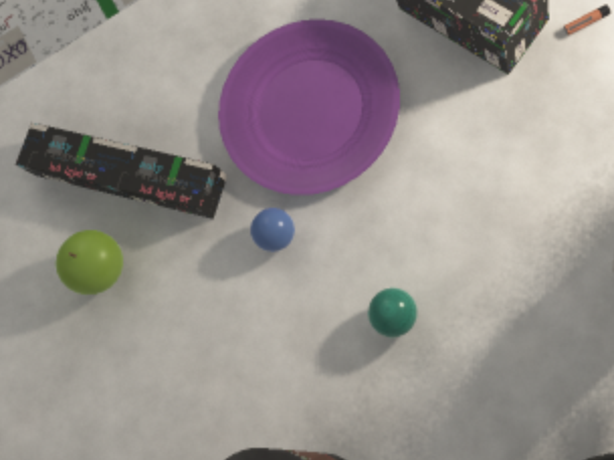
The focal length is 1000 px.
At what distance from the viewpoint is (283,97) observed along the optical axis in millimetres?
959

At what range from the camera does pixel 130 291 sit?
0.957 meters

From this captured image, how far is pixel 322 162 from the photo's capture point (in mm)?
930

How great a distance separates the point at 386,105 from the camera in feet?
3.019

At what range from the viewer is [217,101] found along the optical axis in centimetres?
98.0

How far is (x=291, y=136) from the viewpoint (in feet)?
3.107
